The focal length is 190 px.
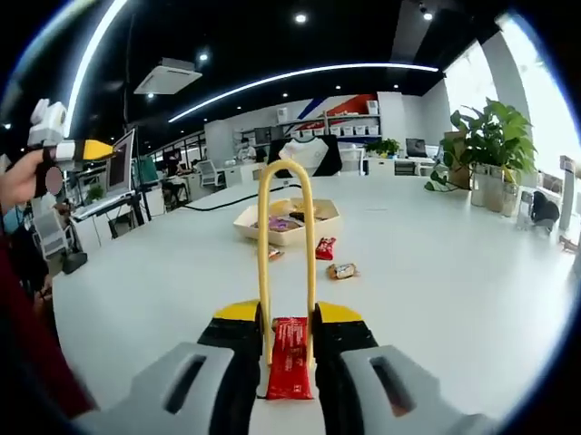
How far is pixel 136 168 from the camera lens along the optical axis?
137.2 centimetres

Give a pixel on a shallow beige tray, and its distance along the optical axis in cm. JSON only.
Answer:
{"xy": [287, 220], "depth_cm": 34.9}

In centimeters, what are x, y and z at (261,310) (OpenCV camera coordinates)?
(-1.4, 5.2, 9.5)

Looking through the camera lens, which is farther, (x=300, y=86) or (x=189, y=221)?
(x=300, y=86)

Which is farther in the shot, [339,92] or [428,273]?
[339,92]

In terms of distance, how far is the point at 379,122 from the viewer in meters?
4.00

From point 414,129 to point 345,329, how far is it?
531.5 cm

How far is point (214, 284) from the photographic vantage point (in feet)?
0.75

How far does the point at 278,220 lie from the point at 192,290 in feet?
0.72

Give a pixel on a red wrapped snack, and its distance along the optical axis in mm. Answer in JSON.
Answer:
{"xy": [290, 355], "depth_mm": 91}

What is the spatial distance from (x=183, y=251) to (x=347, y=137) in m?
4.85

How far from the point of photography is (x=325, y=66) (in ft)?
8.94

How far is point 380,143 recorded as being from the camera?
271.7cm

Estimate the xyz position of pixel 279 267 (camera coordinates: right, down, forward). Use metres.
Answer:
(-0.012, 0.071, 0.255)

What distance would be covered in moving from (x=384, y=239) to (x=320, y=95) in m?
5.35

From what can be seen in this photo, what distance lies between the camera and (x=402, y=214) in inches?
15.17

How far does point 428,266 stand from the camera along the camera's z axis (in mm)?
199

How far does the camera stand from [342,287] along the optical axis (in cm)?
20.0

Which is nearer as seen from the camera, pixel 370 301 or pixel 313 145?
pixel 370 301
